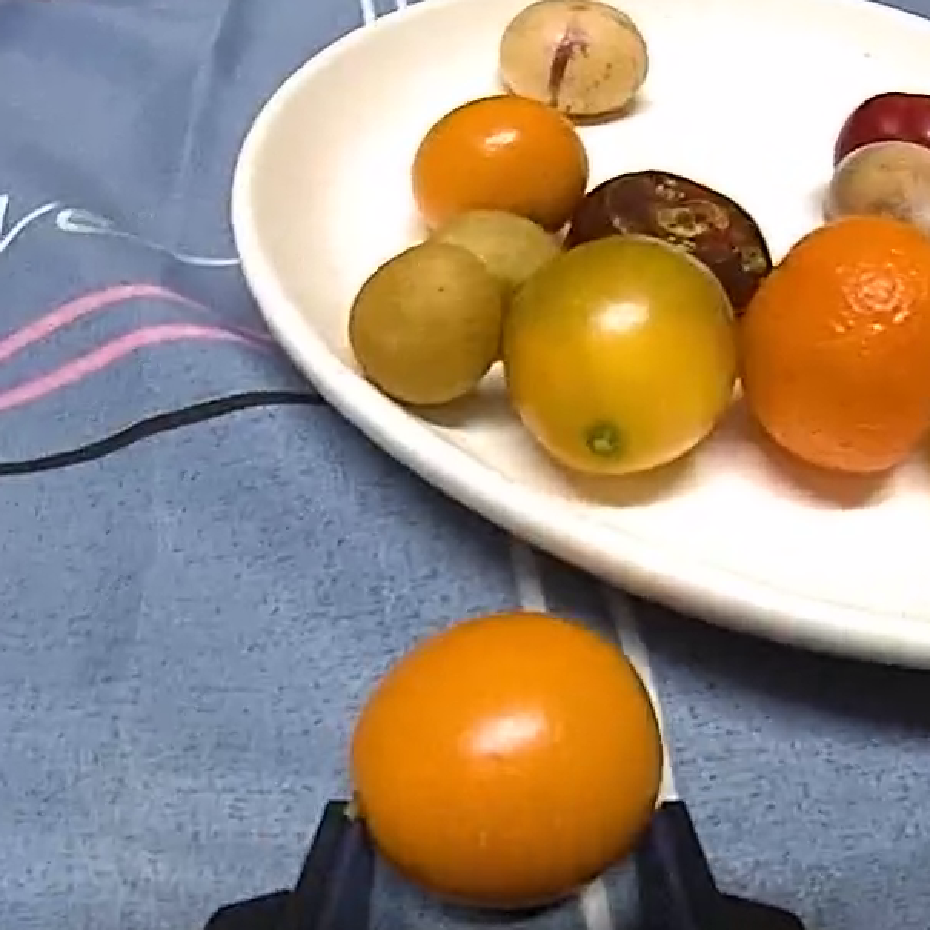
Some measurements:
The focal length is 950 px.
**Measure how far the white plate at [752, 77] and the orange at [504, 758] are from each other. Reply in plain English.**
A string stretched from the white plate at [752, 77] to the orange at [504, 758] would measure 241 mm.

**What depth does the camera see the orange at [504, 758] at? Reply in plain English.**
The orange at [504, 758] lies at roughly 103 mm from the camera.

**the orange at [504, 758] how wide
Reply in plain English.**
The orange at [504, 758] is approximately 37 mm in width.

